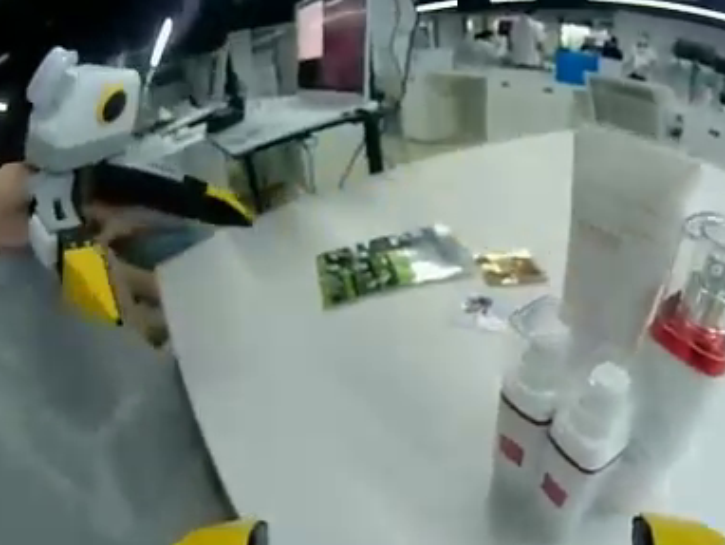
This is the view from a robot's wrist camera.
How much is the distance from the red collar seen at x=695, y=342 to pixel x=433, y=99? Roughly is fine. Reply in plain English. Best guess: 12 ft.
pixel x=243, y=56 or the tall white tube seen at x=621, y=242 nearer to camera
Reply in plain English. The tall white tube seen at x=621, y=242, by the look of it.
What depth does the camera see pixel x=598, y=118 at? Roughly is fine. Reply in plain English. Pixel x=598, y=118 sits about 6 ft away.
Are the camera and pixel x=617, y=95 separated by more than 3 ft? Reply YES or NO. YES
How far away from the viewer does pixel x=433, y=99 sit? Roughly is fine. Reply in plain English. Close to 11 ft.
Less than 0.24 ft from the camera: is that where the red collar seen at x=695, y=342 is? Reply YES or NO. NO
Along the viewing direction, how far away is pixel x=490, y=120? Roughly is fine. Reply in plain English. Its depth is about 9 ft.
